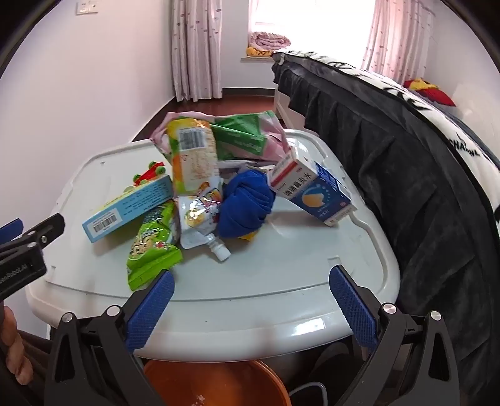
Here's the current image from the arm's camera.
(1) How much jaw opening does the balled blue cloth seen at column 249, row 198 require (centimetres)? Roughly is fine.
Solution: 5 centimetres
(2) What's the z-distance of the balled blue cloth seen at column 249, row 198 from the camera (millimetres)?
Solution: 187 millimetres
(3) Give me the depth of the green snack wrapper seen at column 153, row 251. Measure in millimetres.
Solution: 170 millimetres
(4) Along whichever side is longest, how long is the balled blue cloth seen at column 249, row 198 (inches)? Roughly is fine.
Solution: 3 inches
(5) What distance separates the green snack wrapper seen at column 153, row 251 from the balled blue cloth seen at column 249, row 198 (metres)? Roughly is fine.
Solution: 0.11 metres
